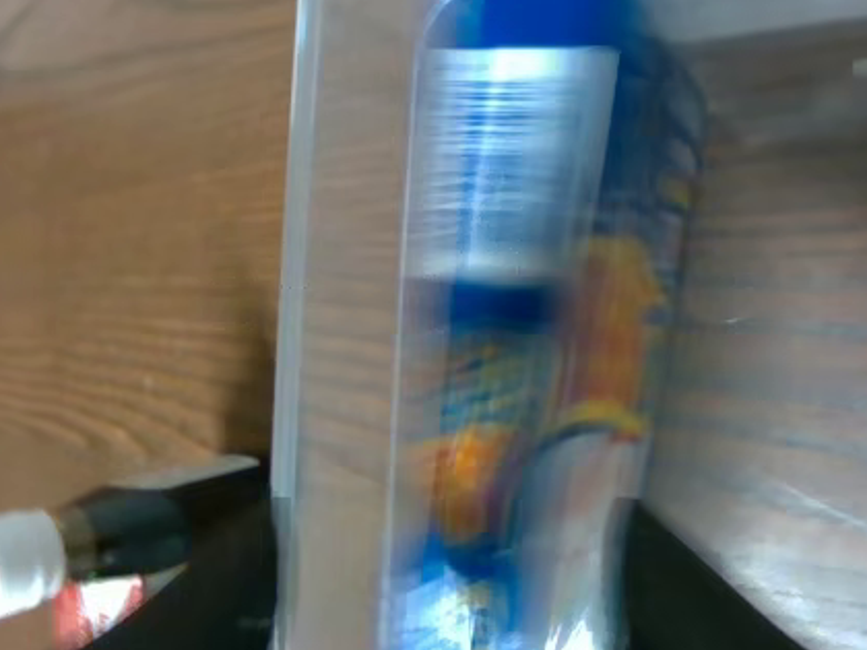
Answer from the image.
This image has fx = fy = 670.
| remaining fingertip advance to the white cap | 8.0 cm |
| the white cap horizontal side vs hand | left |
